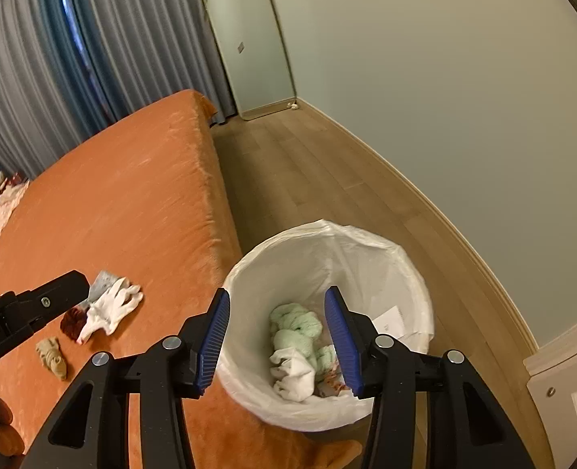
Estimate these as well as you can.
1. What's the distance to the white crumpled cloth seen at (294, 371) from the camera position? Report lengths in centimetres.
31.4
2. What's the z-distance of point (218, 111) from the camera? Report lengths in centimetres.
175.4
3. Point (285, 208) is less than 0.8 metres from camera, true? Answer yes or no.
No.
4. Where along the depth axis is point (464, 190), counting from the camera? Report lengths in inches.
28.6
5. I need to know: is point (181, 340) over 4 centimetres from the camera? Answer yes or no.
Yes.
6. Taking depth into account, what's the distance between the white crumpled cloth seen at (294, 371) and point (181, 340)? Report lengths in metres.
0.287
